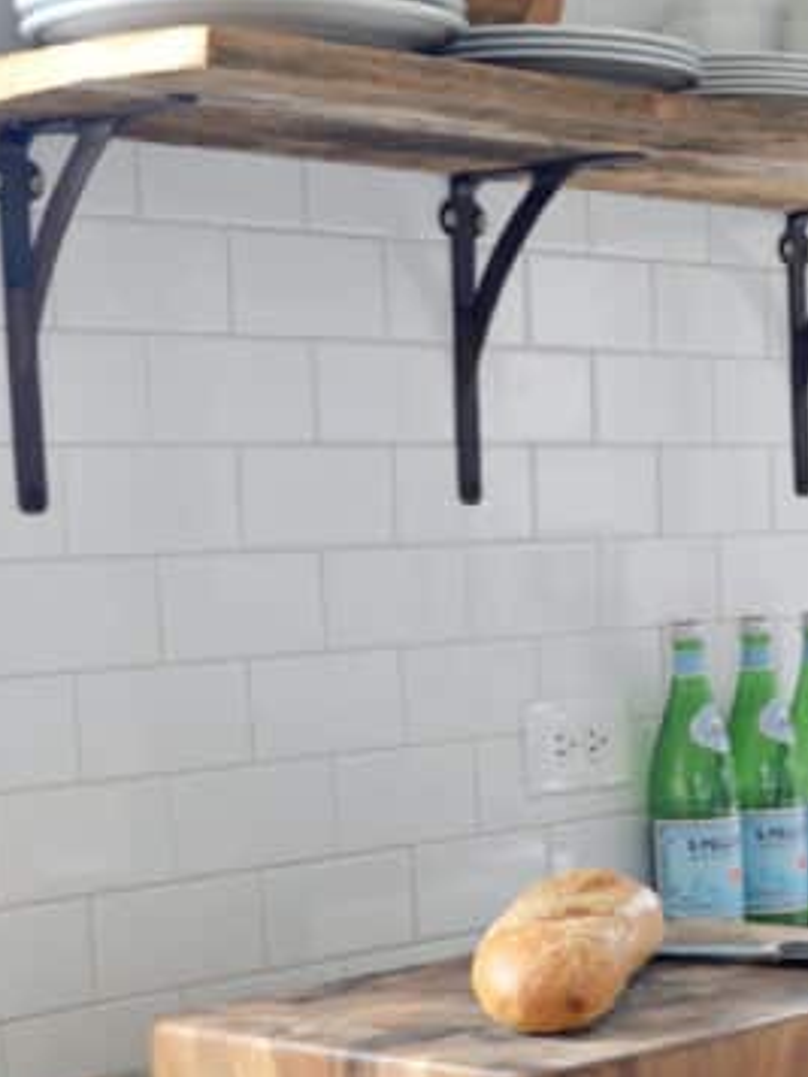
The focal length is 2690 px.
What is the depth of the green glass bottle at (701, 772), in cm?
256.8
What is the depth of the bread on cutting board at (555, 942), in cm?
183.0
